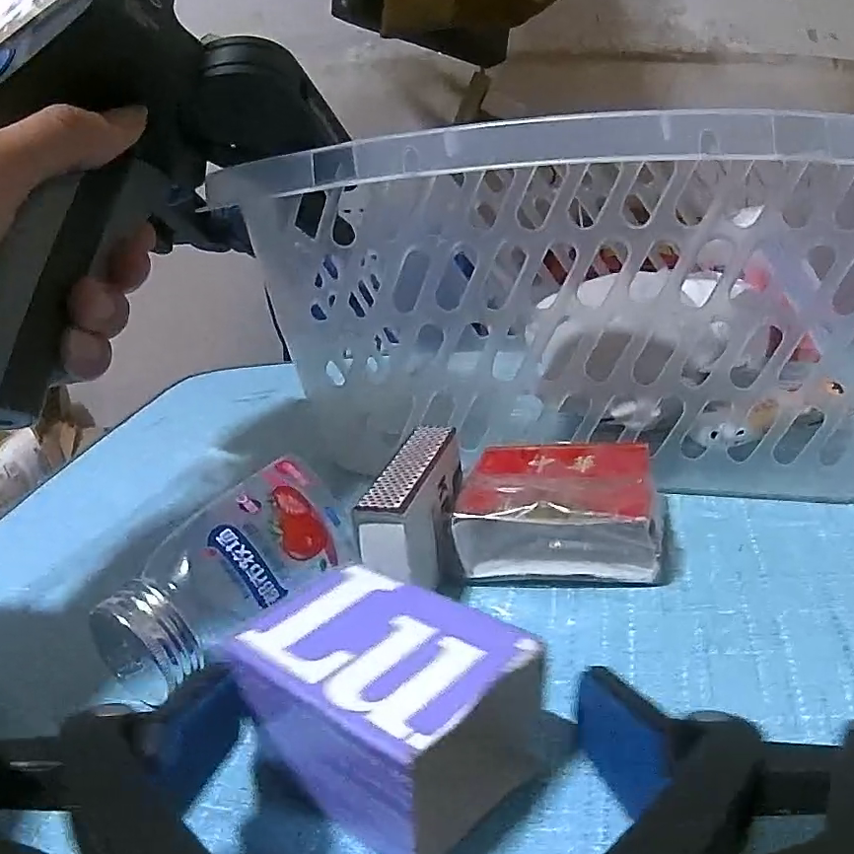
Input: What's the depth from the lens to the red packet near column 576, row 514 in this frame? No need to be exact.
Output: Roughly 8 in.
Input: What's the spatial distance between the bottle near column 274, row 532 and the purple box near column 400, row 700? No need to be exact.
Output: Roughly 4 in.
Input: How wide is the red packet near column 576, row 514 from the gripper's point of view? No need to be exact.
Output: Roughly 2 in.
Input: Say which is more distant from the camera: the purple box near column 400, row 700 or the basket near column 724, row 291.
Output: The basket.
